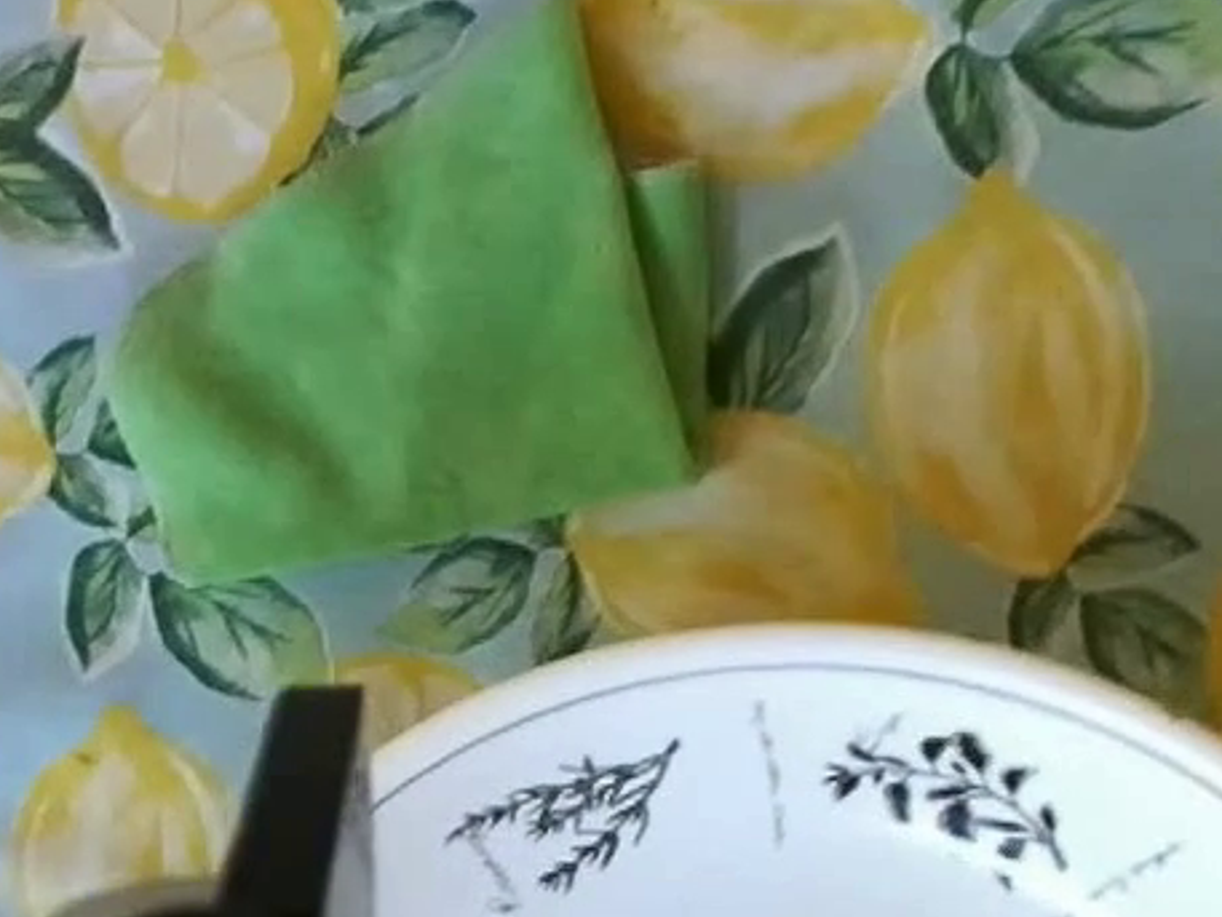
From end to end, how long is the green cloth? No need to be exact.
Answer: 162 mm
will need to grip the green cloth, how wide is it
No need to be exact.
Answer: 104 mm
